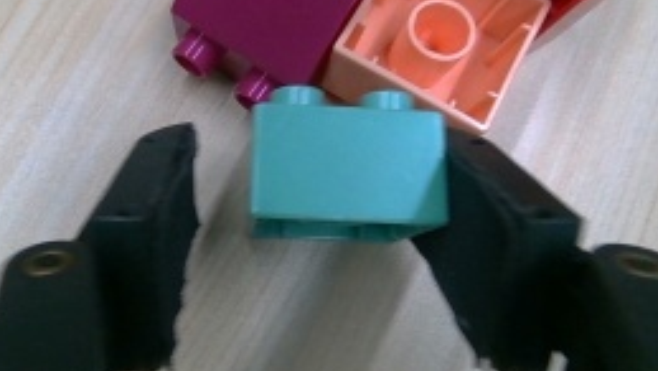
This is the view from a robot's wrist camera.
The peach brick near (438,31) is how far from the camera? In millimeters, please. 113 mm
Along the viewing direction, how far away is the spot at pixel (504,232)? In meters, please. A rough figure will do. 0.07 m
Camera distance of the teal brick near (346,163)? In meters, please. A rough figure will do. 0.09 m
